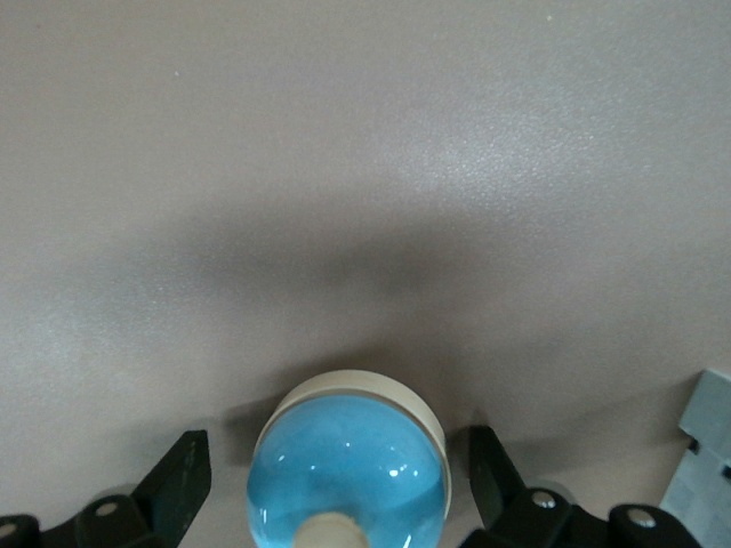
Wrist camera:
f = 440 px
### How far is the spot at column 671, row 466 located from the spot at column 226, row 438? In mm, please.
143mm

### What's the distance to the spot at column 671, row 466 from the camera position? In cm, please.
13.6cm

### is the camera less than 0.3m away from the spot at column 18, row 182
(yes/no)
yes

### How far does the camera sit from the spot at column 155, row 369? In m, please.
0.150m

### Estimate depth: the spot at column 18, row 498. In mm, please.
162mm

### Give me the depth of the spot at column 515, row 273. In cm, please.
13.4cm

